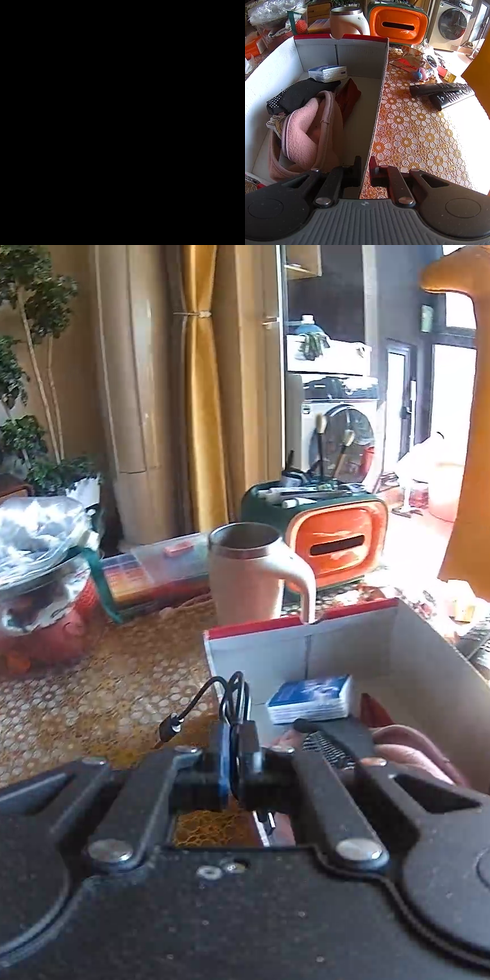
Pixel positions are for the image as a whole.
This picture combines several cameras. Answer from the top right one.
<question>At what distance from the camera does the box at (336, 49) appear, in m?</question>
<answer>0.260 m.</answer>
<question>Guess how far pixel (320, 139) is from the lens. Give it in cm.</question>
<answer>15.0 cm.</answer>
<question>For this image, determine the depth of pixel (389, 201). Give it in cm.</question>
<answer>5.6 cm.</answer>
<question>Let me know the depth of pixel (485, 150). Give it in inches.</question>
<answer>9.0 in.</answer>
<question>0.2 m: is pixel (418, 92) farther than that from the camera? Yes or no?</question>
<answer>Yes.</answer>
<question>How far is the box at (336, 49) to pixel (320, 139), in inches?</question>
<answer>8.0 in.</answer>
